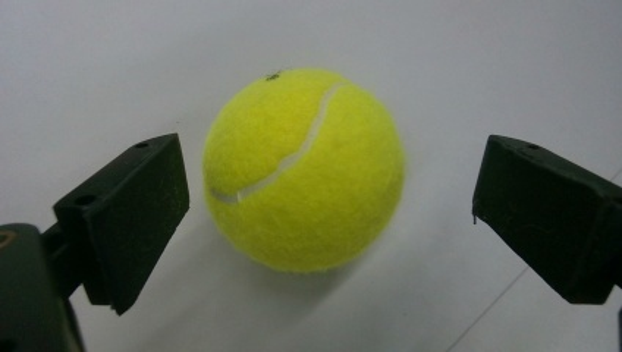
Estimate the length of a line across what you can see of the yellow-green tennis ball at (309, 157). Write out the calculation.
Physical size: about 5.6 cm
Edge pixels: (249, 254), (355, 85)
Apparent size = sqrt((355 - 249)^2 + (254 - 85)^2) = 199 px
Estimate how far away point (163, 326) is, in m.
0.113
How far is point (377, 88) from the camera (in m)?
0.156
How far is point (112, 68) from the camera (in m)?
0.143
